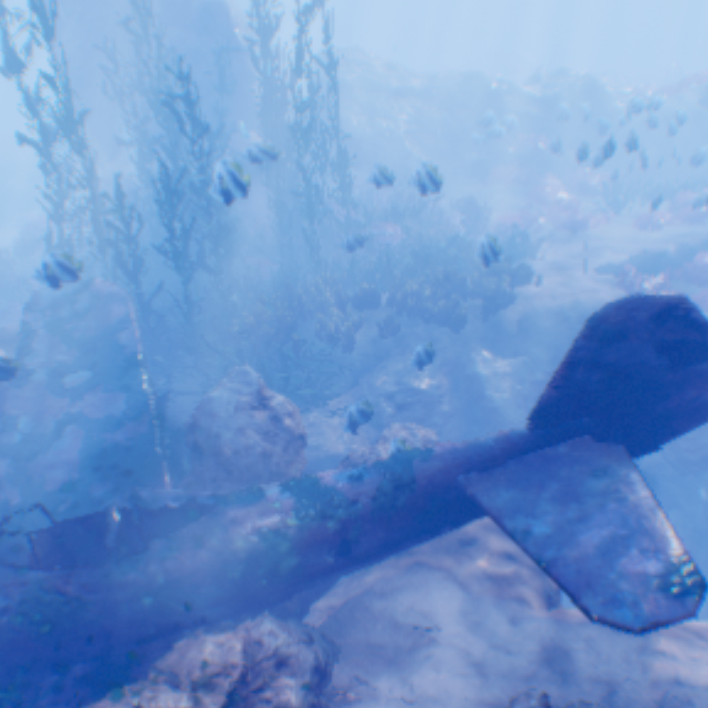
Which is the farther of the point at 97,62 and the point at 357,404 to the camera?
the point at 97,62

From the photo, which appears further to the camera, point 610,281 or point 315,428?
point 610,281

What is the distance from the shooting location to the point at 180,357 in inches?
626

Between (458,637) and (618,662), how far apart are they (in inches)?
58.3

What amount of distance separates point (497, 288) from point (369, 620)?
10.7 meters

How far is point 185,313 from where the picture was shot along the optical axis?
14.7 meters

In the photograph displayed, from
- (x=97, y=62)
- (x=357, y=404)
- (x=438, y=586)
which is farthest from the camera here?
(x=97, y=62)

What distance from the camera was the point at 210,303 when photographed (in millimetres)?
17566

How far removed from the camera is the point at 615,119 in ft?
76.7

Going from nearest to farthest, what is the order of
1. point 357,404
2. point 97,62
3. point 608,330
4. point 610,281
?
point 608,330 < point 357,404 < point 610,281 < point 97,62

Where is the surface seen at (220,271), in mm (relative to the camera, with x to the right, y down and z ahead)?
(-2687, -1611, 15896)

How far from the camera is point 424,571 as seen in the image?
27.1 ft

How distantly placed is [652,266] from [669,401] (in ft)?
41.9

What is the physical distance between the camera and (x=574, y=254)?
22479 millimetres

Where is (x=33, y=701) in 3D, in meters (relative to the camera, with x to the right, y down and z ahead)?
(-3.33, 3.63, 7.99)

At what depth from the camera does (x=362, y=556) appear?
324 inches

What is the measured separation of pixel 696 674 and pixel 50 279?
8.74 m

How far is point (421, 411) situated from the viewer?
14.7m

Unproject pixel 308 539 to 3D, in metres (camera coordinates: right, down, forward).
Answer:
(-0.46, 1.91, 7.92)

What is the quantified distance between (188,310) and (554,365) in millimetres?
7536

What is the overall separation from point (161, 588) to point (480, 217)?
2008cm

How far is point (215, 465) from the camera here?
373 inches

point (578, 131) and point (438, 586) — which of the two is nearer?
point (438, 586)
